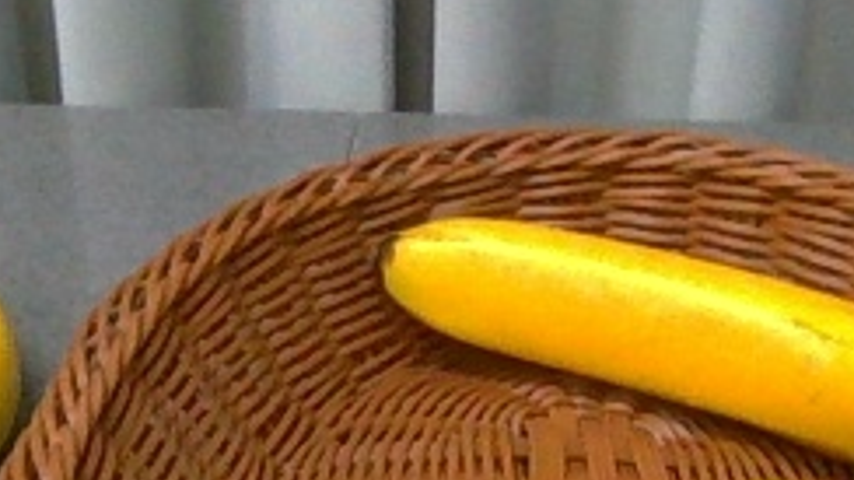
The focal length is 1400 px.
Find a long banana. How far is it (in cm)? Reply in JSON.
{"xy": [824, 369], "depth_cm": 34.3}
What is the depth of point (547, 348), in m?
0.381
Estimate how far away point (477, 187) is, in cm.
40.7
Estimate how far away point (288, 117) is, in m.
0.623
